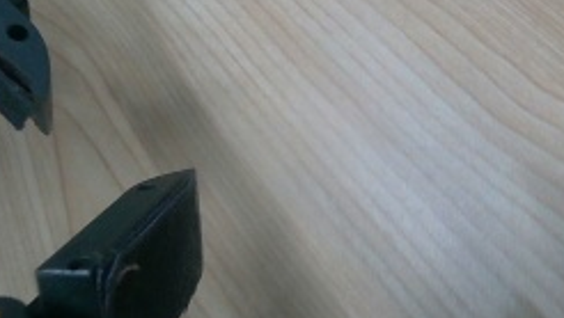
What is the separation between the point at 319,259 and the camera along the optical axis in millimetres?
126

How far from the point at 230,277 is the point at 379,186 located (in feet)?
0.15

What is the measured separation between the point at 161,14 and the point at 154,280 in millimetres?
135

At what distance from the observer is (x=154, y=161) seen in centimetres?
15.3

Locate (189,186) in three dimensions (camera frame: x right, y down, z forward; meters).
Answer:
(-0.017, 0.005, 0.094)

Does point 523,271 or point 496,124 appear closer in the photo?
point 523,271

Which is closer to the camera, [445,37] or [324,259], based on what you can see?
[324,259]

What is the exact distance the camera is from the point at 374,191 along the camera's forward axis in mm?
134

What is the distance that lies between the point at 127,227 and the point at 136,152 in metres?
0.08

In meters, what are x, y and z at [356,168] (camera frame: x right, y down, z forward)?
(0.021, 0.003, 0.139)

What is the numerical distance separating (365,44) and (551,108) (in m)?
0.06

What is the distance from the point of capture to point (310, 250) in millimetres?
128

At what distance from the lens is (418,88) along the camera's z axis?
0.498 ft

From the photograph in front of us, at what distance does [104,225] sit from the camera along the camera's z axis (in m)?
0.08

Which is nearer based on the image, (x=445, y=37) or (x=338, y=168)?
(x=338, y=168)

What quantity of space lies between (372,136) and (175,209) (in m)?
0.07

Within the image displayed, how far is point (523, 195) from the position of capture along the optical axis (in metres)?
0.12

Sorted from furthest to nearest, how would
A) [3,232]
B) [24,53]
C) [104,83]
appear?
[104,83] > [3,232] > [24,53]

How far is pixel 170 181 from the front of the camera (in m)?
0.09

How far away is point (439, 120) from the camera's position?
144mm

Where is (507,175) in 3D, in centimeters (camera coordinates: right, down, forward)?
(6.2, 0.4, 13.0)

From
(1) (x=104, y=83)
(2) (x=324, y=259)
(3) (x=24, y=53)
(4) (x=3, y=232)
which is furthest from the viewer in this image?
(1) (x=104, y=83)

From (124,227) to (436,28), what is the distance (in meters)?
0.13
